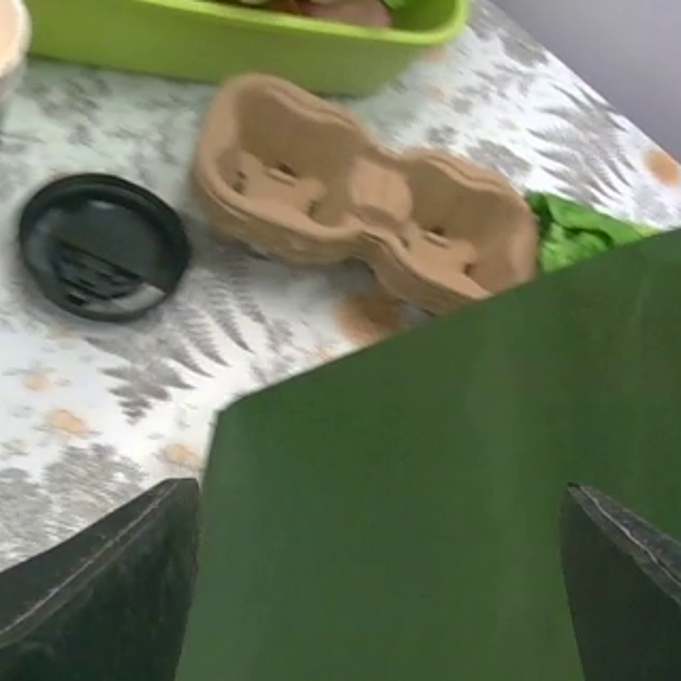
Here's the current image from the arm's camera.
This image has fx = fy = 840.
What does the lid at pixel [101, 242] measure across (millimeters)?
Around 87 millimeters, I'd say.
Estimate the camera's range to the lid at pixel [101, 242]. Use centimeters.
It's 46 centimeters away.
